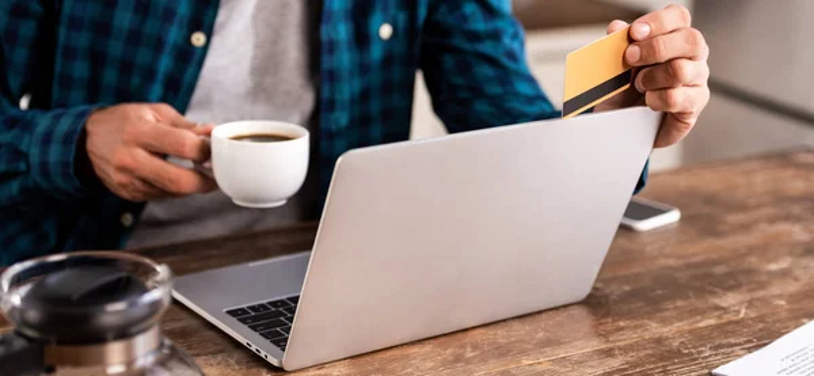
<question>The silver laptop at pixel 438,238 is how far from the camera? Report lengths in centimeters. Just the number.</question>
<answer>119.9</answer>
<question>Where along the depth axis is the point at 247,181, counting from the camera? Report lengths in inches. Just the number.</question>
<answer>50.6</answer>
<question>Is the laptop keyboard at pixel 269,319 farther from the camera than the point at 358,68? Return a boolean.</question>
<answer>false</answer>
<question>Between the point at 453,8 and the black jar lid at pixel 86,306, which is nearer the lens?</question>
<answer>black jar lid at pixel 86,306</answer>
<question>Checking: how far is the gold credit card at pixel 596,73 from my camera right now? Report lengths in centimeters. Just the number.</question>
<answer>124.2</answer>
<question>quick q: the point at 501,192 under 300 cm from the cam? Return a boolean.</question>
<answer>true</answer>
